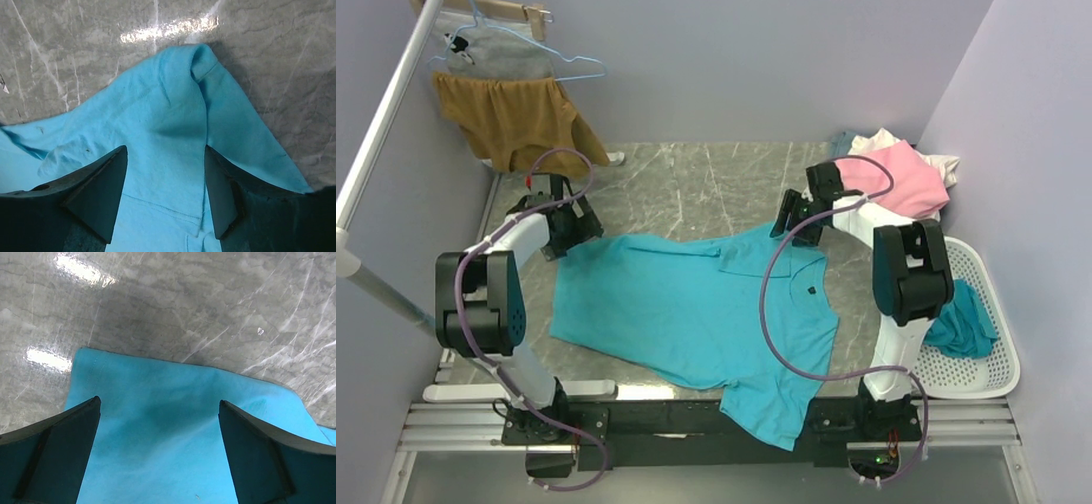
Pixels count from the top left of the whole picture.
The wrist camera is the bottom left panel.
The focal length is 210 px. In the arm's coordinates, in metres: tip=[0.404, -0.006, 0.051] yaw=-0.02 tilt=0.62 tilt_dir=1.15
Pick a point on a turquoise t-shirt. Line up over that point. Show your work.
Turquoise t-shirt: at (173, 425)
Going straight down, the gripper lands at: (150, 386)
Offset right in the picture ~ 0.021 m
Offset up in the picture ~ -0.042 m
Picture right, in the arm's axes = (cos(yaw), sin(yaw)) = (cos(-0.02), sin(-0.02)) = (1.000, -0.020)
Picture up, in the arm's axes = (-sin(yaw), cos(yaw)) = (0.020, 1.000)
Move = offset right * picture right + offset up * picture up = 0.021 * (1.000, -0.020) + (-0.042) * (0.020, 1.000) = (0.020, -0.042) m
Goal = tip + move = (0.404, -0.006) + (0.020, -0.042) = (0.424, -0.048) m
Distance to move = sqrt(0.020**2 + (-0.042)**2) = 0.047 m
Lined up already (within 0.02 m)? 0.047 >= 0.02, so no
